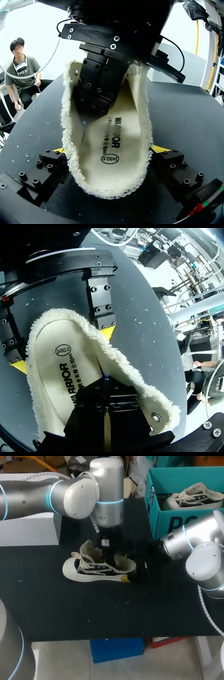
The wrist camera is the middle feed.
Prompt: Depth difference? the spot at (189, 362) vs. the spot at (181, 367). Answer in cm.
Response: 139.6 cm

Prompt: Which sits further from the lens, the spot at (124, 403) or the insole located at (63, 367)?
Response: the insole located at (63, 367)

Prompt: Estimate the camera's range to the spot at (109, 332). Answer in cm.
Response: 10.6 cm

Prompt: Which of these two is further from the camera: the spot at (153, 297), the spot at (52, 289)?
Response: the spot at (153, 297)

